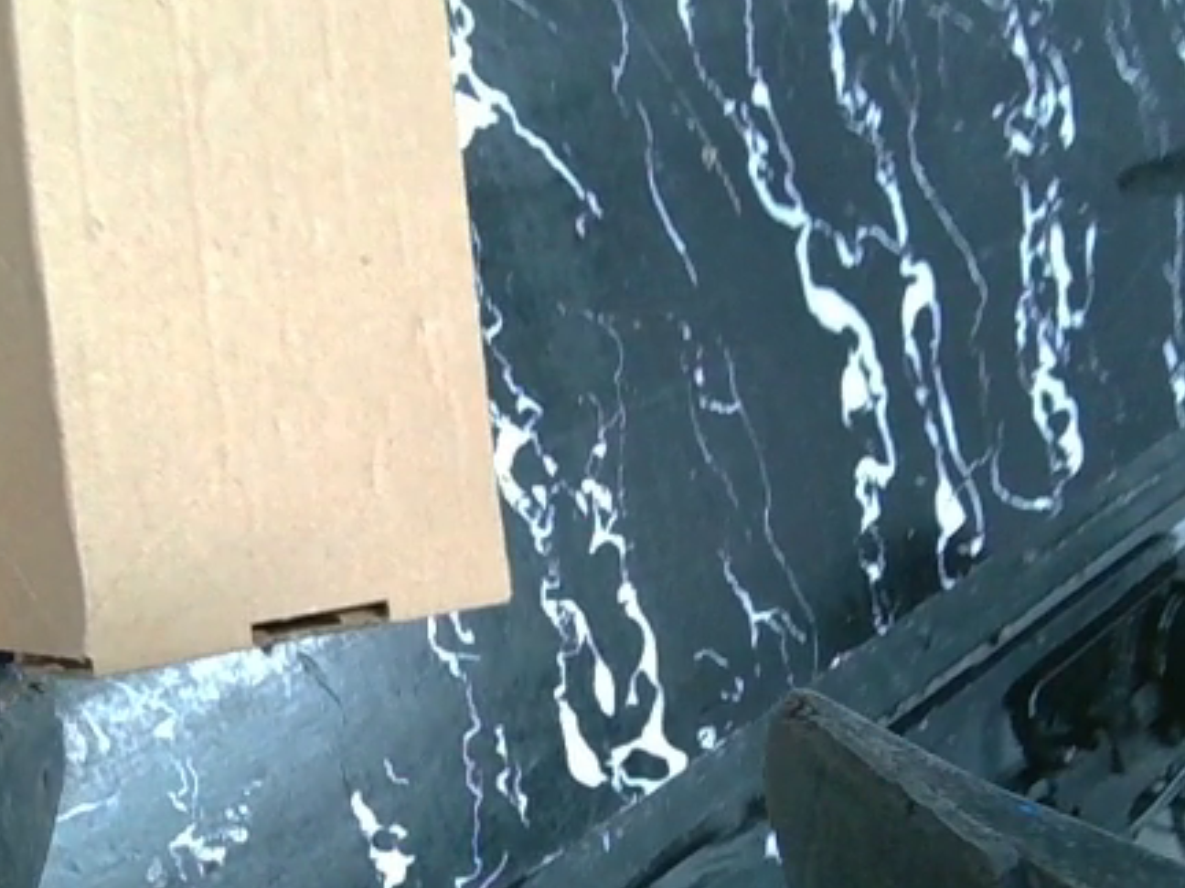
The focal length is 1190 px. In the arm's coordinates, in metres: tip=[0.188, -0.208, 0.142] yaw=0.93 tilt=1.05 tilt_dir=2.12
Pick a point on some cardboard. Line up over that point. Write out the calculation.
Cardboard: pixel (163, 64)
Going straight down, the gripper lands at: (96, 680)
Gap right in the picture: about -0.011 m, after correcting for the viewing angle (in raw pixels, the point is right of the landing spot)
Gap up in the picture: about 0.109 m
Picture right, in the arm's axes = (cos(yaw), sin(yaw)) = (cos(0.93), sin(0.93)) = (0.598, 0.802)
Picture up, in the arm's axes = (-sin(yaw), cos(yaw)) = (-0.802, 0.598)
Move = gap right * picture right + gap up * picture up = -0.011 * (0.598, 0.802) + 0.109 * (-0.802, 0.598) = (-0.094, 0.056) m
Goal = tip + move = (0.188, -0.208) + (-0.094, 0.056) = (0.094, -0.152) m
Length of the move = sqrt((-0.094)^2 + 0.056^2) = 0.109 m
Lined up before the move (within 0.02 m)? 0.109 >= 0.02, so no
